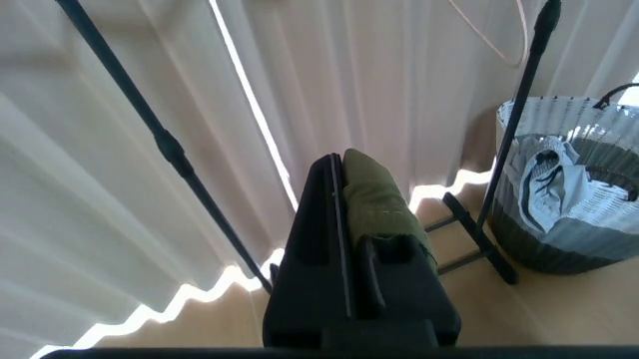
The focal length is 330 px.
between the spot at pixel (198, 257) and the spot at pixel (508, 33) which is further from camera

the spot at pixel (198, 257)

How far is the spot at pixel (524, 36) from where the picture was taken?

78 cm

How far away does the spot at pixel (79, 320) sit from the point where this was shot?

107 cm

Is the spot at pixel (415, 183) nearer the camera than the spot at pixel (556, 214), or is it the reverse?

the spot at pixel (556, 214)

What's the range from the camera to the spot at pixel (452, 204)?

122 cm

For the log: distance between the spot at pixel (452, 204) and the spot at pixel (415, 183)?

20 cm

